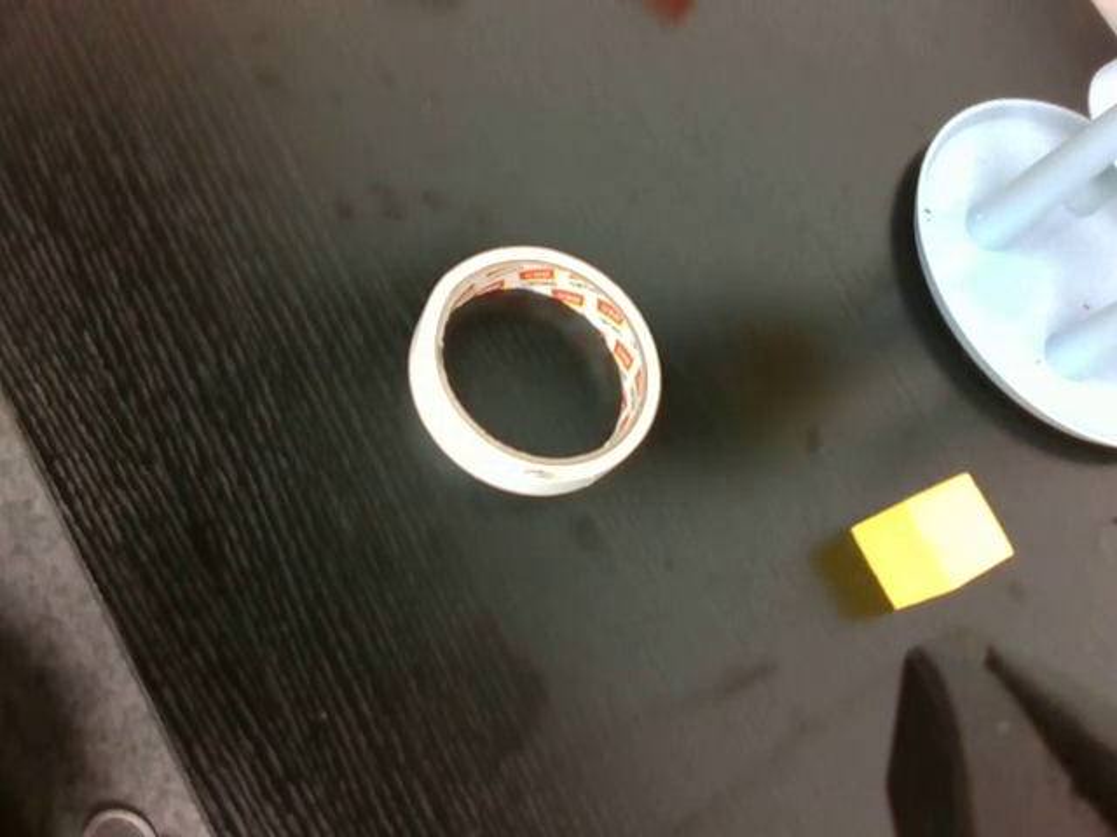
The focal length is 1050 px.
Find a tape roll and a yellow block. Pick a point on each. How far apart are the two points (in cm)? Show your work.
Tape roll: at (545, 271), depth ≈ 38.1 cm
Yellow block: at (925, 548), depth ≈ 37.4 cm
Offset in the image plane ≈ 16.7 cm
Depth offset = 38.1 - 37.4 = 0.7 cm
Straight-line distance = √(offset in the image plane² + depth offset²) = √(16.7² + 0.7²) = 16.7 cm
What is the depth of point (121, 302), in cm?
33.5
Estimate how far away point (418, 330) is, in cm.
35.5
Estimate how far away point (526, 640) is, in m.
0.344
